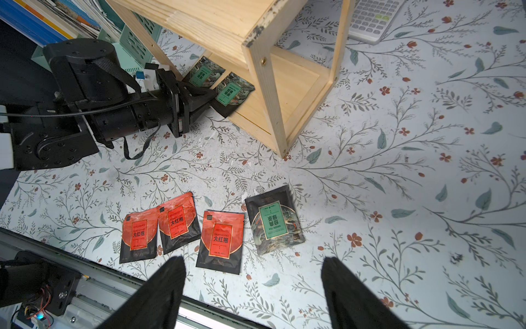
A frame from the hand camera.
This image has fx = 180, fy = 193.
1. Looking at the picture, what's the actual width of the bag seen at 222,234? Reply in plain English.
7.7 cm, roughly.
2. How far into the scene is the bag seen at 222,234, counting from the camera? Reply in plain English.
Maybe 32.4 cm.
3. Range to the calculator seen at 373,15? Reply in plain English.
Close to 37.1 cm.
